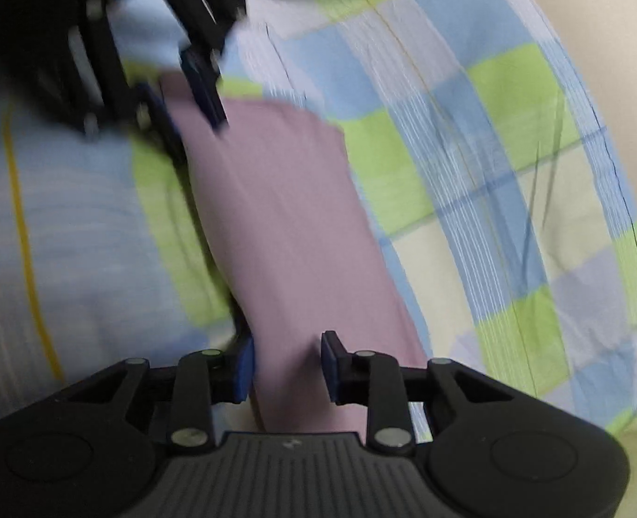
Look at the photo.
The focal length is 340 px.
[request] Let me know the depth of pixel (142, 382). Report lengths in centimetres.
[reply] 7.5cm
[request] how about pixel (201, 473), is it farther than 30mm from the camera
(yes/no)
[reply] yes
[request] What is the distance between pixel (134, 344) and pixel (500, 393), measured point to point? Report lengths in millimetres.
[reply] 115mm
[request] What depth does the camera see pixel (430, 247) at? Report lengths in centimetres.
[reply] 47.2cm
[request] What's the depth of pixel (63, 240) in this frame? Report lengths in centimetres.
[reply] 9.9cm
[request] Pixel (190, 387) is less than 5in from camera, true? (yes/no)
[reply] yes
